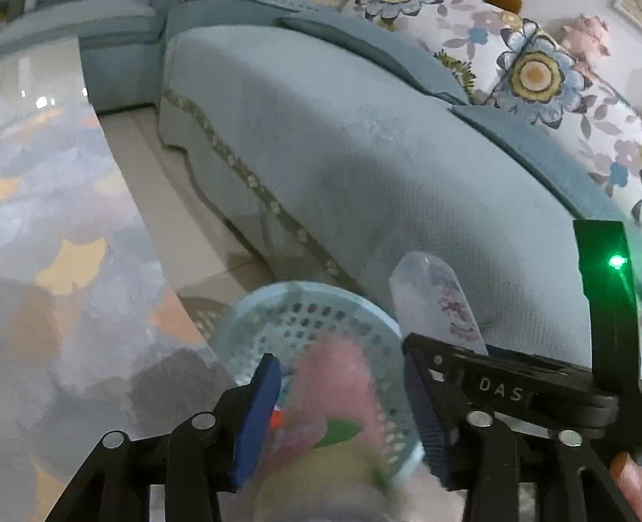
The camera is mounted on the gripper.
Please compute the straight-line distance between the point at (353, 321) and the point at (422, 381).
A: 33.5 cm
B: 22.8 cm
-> A
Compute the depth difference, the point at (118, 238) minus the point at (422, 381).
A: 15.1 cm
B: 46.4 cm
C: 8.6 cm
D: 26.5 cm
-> C
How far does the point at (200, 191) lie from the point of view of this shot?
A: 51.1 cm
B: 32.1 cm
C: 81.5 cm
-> C
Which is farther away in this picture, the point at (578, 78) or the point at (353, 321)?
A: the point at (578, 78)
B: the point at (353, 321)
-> A
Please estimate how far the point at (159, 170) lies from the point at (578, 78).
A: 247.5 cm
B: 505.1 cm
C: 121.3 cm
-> C
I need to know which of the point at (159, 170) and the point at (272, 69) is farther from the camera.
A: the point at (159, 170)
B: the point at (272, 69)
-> A
